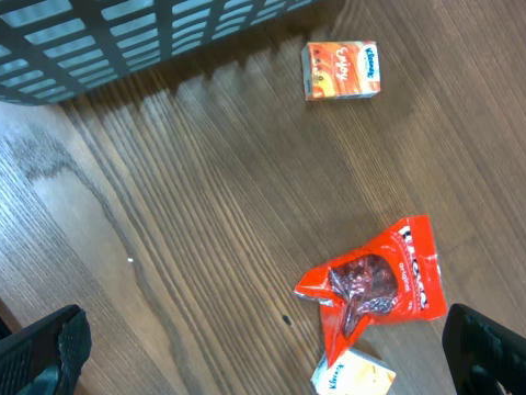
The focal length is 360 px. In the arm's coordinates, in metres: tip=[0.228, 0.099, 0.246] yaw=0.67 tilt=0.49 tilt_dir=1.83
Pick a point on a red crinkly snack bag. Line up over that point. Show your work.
Red crinkly snack bag: at (377, 285)
Spot straight below the gripper: (208, 230)
Error right in the picture ~ 0.158 m
Error up in the picture ~ -0.050 m
Picture right, in the arm's axes = (cos(yaw), sin(yaw)) = (cos(0.67), sin(0.67)) = (0.784, 0.621)
Picture up, in the arm's axes = (-sin(yaw), cos(yaw)) = (-0.621, 0.784)
Move = error right * picture right + error up * picture up = 0.158 * (0.784, 0.621) + (-0.050) * (-0.621, 0.784) = (0.155, 0.059) m
New position = tip + move = (0.228, 0.099) + (0.155, 0.059) = (0.383, 0.158) m
Length of the move = sqrt(0.155**2 + 0.059**2) = 0.166 m
Lined up already (within 0.02 m)? 0.166 >= 0.02, so no
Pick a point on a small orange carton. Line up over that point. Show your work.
Small orange carton: at (340, 64)
Spot straight below the gripper: (208, 230)
Error right in the picture ~ 0.123 m
Error up in the picture ~ 0.165 m
Picture right, in the arm's axes = (cos(yaw), sin(yaw)) = (cos(0.67), sin(0.67)) = (0.784, 0.621)
Picture up, in the arm's axes = (-sin(yaw), cos(yaw)) = (-0.621, 0.784)
Move = error right * picture right + error up * picture up = 0.123 * (0.784, 0.621) + 0.165 * (-0.621, 0.784) = (-0.006, 0.206) m
New position = tip + move = (0.228, 0.099) + (-0.006, 0.206) = (0.222, 0.305) m
Length of the move = sqrt((-0.006)**2 + 0.206**2) = 0.206 m
Lined up already (within 0.02 m)? 0.206 >= 0.02, so no
